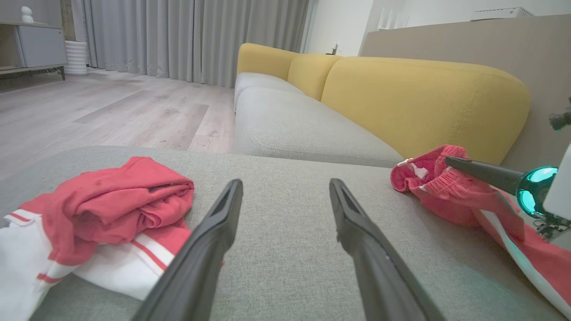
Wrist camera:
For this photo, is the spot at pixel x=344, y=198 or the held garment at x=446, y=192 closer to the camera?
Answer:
Looks like the spot at pixel x=344, y=198.
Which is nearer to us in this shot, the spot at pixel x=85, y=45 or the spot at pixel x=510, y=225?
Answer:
It's the spot at pixel x=510, y=225.
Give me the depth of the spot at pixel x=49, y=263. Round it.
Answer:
Roughly 14 cm from the viewpoint.
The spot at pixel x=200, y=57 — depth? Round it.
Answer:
I'd say 316 cm.
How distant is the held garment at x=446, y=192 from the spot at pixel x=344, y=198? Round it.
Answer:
About 27 cm.
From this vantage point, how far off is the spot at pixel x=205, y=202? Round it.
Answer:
The depth is 27 cm.
